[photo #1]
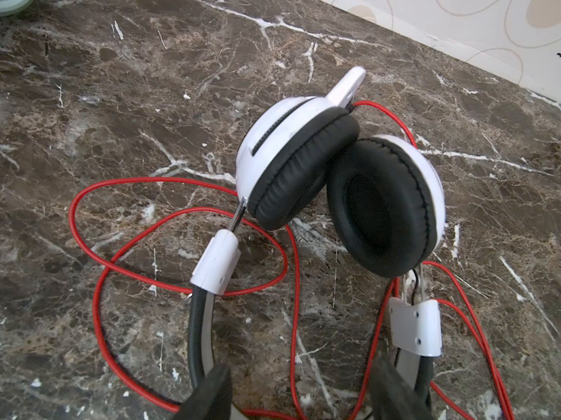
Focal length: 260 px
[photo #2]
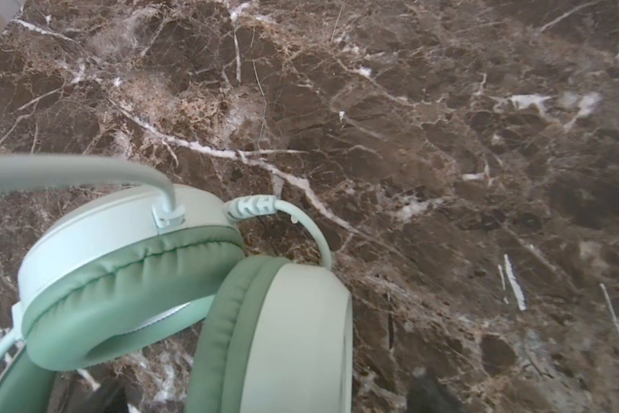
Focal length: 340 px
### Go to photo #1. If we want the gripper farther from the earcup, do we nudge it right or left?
Left.

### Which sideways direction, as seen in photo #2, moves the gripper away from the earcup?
Right.

